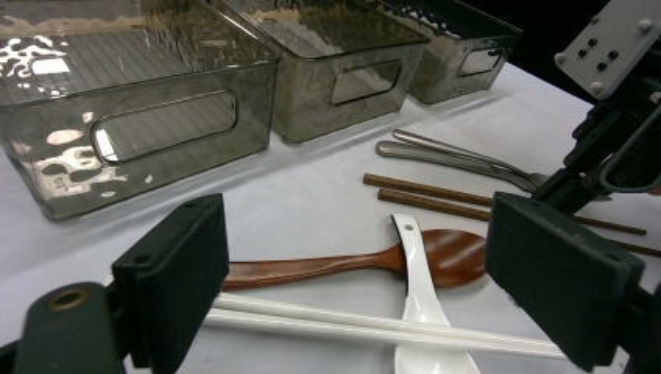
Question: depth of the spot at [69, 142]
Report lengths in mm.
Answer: ~164 millimetres

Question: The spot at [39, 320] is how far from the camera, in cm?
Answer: ~5.4 centimetres

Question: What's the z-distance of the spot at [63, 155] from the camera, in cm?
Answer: ~16.5 centimetres

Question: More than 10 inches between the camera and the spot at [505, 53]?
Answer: yes

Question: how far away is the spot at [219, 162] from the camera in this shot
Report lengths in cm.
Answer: ~24.3 centimetres

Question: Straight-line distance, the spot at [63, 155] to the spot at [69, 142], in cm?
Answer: ~0.7 centimetres

